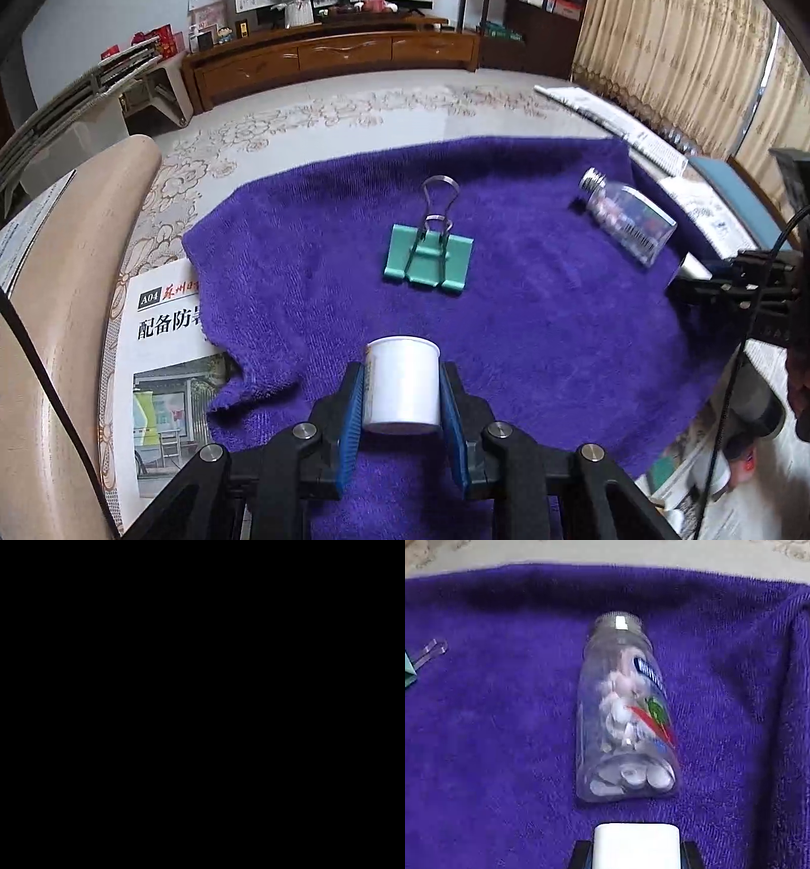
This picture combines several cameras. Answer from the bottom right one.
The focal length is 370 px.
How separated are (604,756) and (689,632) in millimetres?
89

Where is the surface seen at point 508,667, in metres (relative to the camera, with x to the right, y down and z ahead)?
(-0.056, -0.022, 0.203)

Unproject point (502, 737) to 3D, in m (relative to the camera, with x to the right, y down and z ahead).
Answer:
(-0.050, 0.015, 0.171)

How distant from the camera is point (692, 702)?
16.6 centimetres

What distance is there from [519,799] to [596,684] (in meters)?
0.058

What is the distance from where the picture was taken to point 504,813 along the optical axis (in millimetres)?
146

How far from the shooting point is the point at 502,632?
22.6 cm

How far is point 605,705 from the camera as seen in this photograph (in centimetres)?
14.3

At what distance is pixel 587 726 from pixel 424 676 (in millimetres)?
130

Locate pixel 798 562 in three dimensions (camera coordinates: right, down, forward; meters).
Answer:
(0.151, -0.122, 0.256)

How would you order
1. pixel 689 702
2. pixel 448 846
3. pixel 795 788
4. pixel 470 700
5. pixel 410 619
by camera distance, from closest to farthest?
pixel 795 788 → pixel 448 846 → pixel 689 702 → pixel 470 700 → pixel 410 619

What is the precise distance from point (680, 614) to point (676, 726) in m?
0.067

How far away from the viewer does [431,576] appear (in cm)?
23.8

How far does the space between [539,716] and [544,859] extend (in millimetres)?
70

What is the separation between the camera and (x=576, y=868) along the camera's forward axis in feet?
0.311

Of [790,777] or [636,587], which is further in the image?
[636,587]

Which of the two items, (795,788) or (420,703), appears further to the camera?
(420,703)

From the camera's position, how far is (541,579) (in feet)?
0.688

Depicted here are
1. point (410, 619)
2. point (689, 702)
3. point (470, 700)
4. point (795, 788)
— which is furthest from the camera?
point (410, 619)

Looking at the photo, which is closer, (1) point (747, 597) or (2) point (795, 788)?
(2) point (795, 788)

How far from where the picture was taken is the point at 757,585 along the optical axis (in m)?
0.170

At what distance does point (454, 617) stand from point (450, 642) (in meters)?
0.023

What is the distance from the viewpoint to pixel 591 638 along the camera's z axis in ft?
0.545
